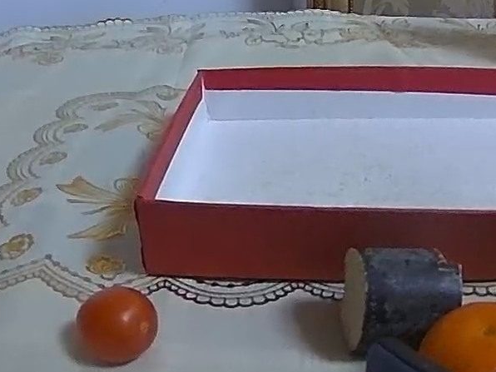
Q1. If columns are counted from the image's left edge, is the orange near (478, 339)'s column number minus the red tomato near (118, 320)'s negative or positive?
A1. positive

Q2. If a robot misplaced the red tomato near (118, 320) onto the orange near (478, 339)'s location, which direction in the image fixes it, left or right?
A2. left

